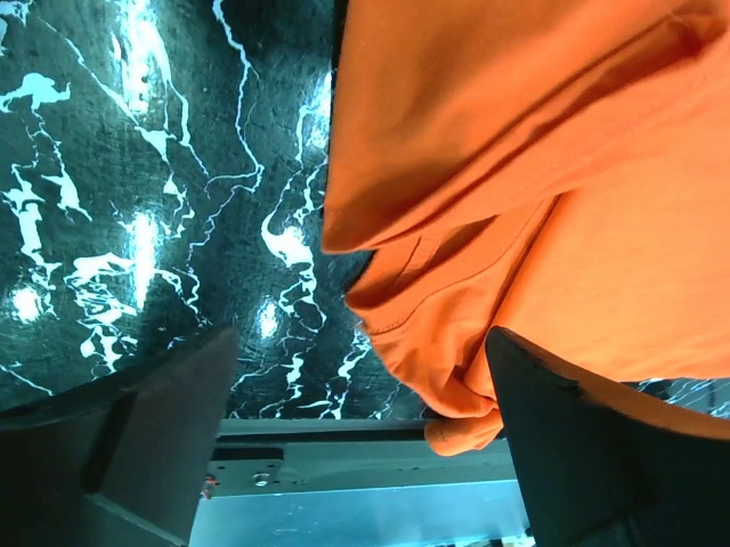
The estimated depth of the orange t-shirt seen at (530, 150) from the camera is 15.7 centimetres.
From the hand's current position, the orange t-shirt is to the right.
